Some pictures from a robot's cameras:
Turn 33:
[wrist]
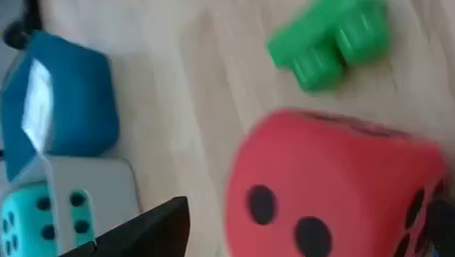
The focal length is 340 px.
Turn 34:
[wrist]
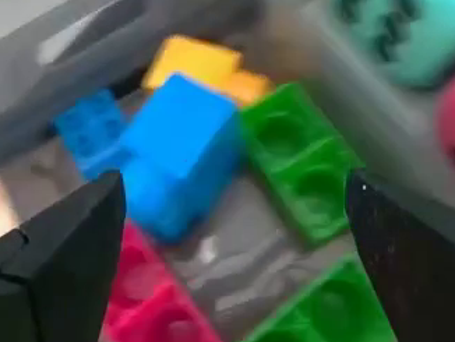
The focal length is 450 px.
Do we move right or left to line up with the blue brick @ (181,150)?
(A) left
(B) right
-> (A) left
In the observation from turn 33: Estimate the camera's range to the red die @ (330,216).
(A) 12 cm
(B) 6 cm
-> (A) 12 cm
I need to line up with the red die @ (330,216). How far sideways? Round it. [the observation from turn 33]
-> Right: 1 cm
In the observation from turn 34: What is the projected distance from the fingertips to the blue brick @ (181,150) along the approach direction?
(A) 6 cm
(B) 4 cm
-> (A) 6 cm
